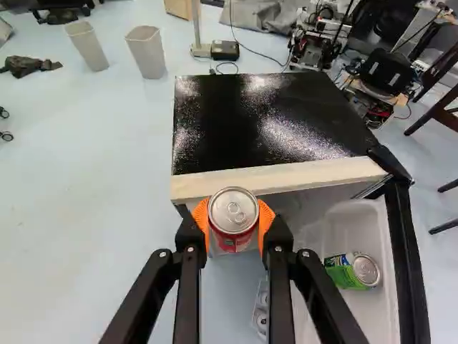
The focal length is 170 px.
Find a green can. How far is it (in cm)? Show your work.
Pixel: (352, 270)
Endpoints: (352, 252), (352, 289)
Size in pixels = 289 − 252 = 37 px
True size ≈ 6.6 cm
Depth = focal length × true size ÷ size in pixels = 170 × 6.6 ÷ 37 = 30.3 cm
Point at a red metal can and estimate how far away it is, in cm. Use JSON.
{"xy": [232, 207], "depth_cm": 18.7}
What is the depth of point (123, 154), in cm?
132.7
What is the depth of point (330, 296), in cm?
9.5
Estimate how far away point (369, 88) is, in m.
1.303
